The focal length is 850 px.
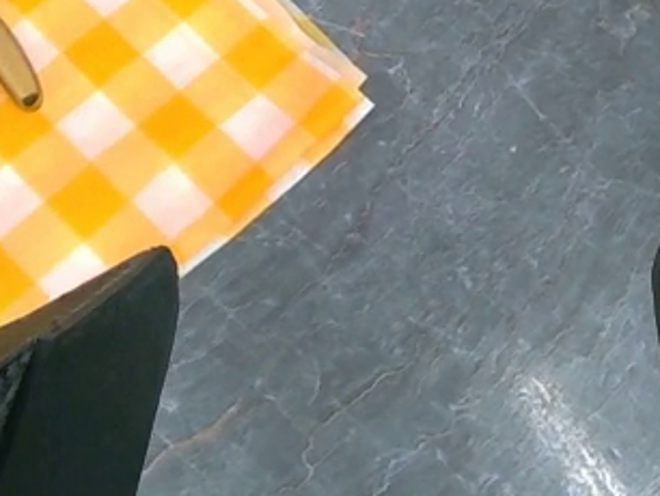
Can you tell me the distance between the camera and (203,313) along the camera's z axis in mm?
375

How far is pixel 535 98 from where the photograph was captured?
1.320 feet

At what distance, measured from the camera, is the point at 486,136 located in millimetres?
397

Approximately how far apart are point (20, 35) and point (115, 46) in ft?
0.14

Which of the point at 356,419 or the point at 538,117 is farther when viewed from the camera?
the point at 538,117

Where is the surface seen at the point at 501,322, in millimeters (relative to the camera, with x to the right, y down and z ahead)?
(77, 33, 376)

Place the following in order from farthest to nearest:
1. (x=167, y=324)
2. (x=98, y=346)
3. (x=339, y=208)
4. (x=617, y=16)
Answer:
(x=617, y=16) → (x=339, y=208) → (x=167, y=324) → (x=98, y=346)

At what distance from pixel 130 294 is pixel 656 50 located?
0.36 meters

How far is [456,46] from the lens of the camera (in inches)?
16.10

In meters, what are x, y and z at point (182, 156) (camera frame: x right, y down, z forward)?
(-0.065, -0.041, 0.384)

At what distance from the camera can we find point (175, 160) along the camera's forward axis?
38.4 cm

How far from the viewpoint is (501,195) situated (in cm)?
39.0

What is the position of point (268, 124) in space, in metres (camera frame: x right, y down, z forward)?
(-0.027, -0.057, 0.386)

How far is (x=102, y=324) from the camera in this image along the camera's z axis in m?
0.12

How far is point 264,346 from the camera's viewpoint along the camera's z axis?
0.37 metres

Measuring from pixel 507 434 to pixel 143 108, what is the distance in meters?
0.22

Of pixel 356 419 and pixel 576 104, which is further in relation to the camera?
pixel 576 104

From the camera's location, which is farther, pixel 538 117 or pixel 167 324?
pixel 538 117

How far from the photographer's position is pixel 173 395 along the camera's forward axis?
14.43 inches

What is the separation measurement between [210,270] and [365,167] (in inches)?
3.29

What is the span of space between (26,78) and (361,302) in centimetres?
18.1

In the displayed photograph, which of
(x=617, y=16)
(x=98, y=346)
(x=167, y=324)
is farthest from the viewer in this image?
(x=617, y=16)

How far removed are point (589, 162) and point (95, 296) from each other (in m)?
0.32
